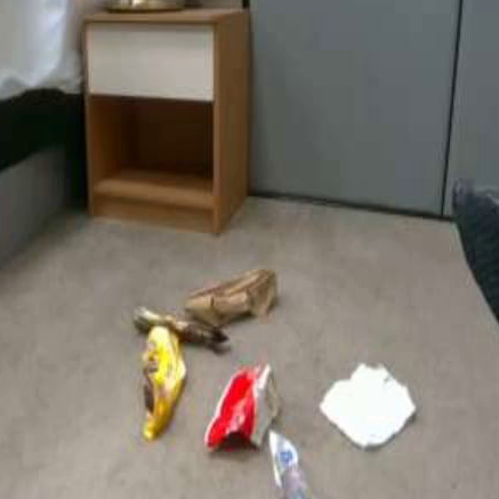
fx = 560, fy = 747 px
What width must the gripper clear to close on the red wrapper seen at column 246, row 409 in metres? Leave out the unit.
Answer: 0.082
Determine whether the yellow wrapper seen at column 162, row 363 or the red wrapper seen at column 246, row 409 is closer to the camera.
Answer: red wrapper
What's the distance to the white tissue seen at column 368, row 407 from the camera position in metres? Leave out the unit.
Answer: 0.853
